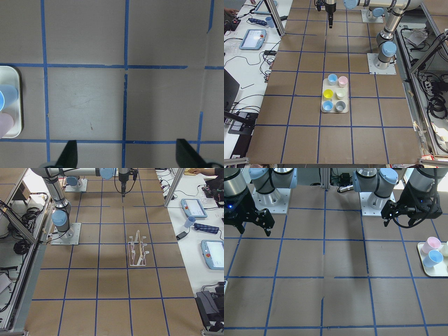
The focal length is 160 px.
Prompt: How far is the fingertip position from the blue cup at (7,98)? Use cm. No need to be exact.
Response: 40 cm.

